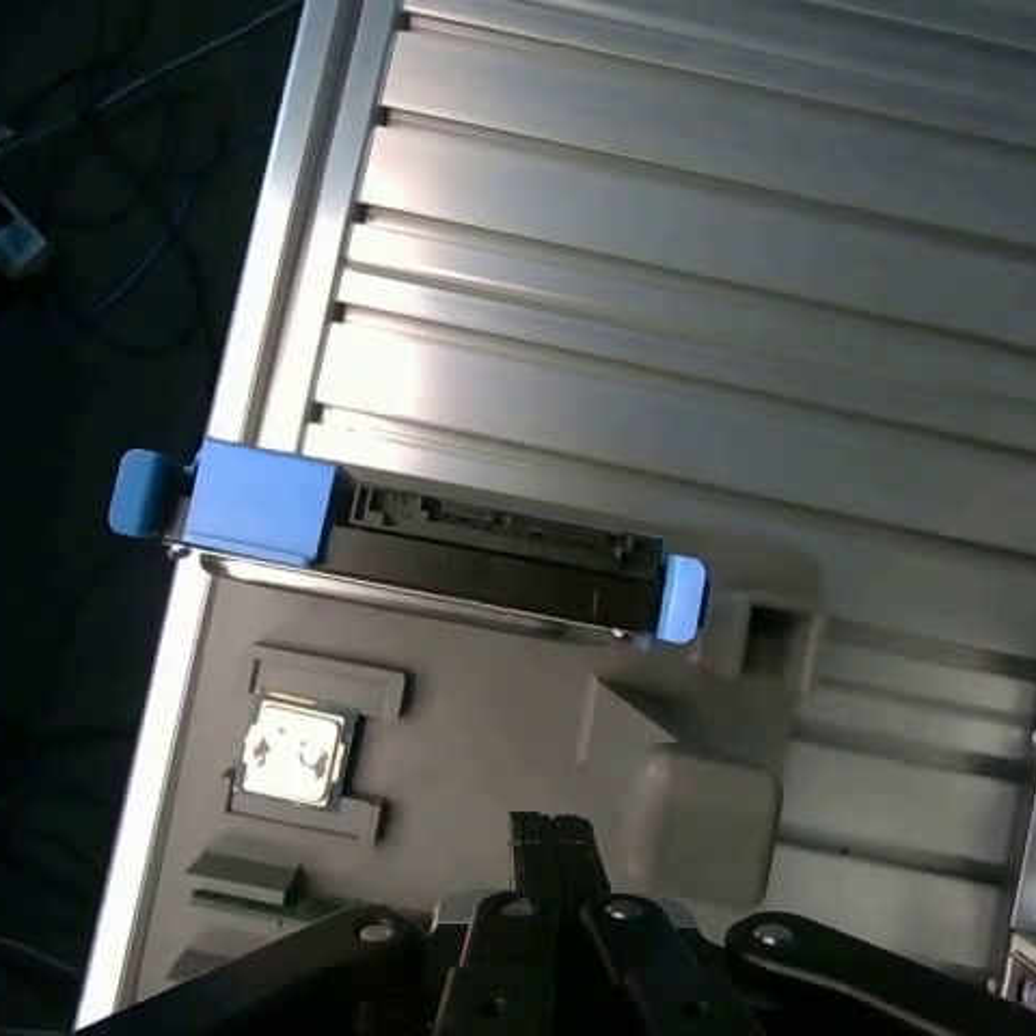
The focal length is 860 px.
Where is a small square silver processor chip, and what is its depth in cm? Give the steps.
Position in the image: (296, 743)
Endpoints: (244, 740), (343, 763)
Apparent span = √((343 − 244)² + (763 − 740)²) = 102 px
Physical span ≈ 3.6 cm
Distance from the camera = focal length × physical span / apparent span = 860 × 3.6 / 102 = 30.4 cm
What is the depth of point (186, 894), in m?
0.289
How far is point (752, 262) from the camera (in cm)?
33.1
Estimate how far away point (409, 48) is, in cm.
33.3
